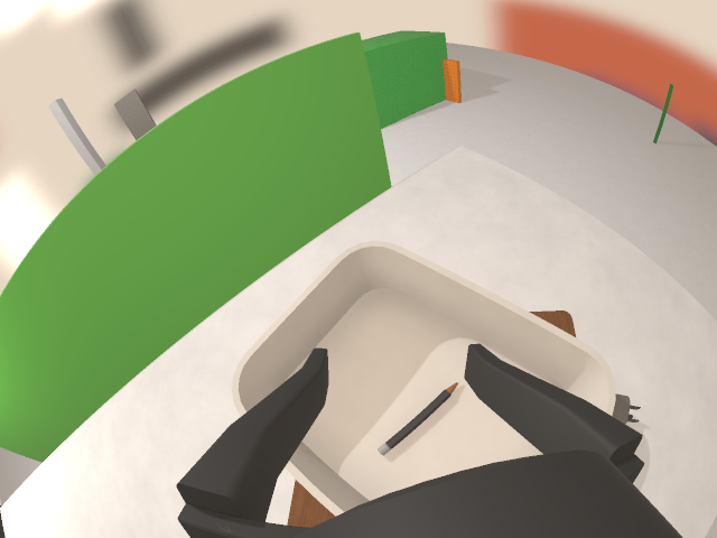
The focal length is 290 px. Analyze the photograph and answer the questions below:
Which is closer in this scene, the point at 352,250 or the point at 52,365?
the point at 352,250

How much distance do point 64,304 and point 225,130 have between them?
50.5cm

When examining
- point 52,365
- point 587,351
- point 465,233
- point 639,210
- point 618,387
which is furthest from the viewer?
point 639,210

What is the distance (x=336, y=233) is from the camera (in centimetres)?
38.9

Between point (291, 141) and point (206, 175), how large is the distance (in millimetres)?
185

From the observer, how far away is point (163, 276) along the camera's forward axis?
51.5cm

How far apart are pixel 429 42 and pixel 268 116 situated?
78.93 inches

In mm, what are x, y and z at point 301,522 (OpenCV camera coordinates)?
(-52, 231, 184)

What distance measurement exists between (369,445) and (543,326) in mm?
176

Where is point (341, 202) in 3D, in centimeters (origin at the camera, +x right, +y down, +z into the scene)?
(-4.4, -17.0, 71.6)

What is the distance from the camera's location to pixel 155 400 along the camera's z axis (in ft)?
0.938

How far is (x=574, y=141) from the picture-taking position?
1.485 metres

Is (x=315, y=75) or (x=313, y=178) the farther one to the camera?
(x=313, y=178)

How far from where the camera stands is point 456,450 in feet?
0.659

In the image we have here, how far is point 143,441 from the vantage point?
0.251 metres

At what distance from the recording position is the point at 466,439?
0.669 ft

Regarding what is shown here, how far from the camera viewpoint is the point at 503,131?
1.669 m
